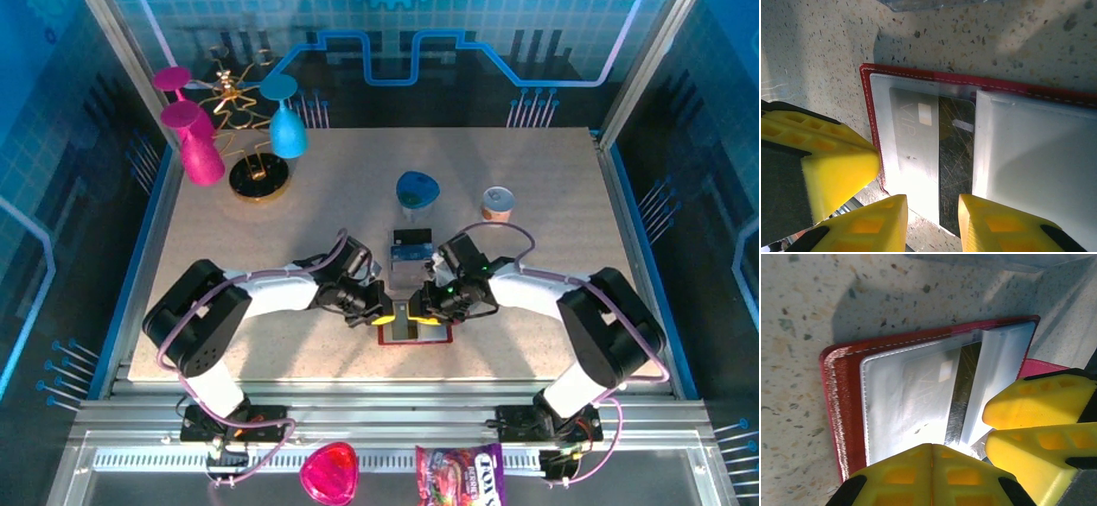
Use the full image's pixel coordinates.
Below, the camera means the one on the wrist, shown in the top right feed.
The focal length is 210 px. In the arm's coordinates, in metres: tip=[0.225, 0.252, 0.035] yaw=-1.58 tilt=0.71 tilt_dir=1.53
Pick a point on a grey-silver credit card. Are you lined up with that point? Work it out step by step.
Grey-silver credit card: pixel (918, 152)
Going straight down, the gripper lands at: (958, 181)
Error right in the image ~ -0.027 m
Error up in the image ~ 0.007 m
Image right, in the arm's axes = (cos(yaw), sin(yaw)) = (cos(-1.58), sin(-1.58)) = (-0.009, -1.000)
Image up, in the arm's axes = (-sin(yaw), cos(yaw)) = (1.000, -0.009)
Move = error right * image right + error up * image up = -0.027 * (-0.009, -1.000) + 0.007 * (1.000, -0.009) = (0.007, 0.027) m
New position = tip + move = (0.225, 0.252) + (0.007, 0.027) = (0.232, 0.279) m
Distance to move = sqrt(0.007**2 + 0.027**2) = 0.028 m
Lined up (within 0.02 m)? 0.028 >= 0.02, so no
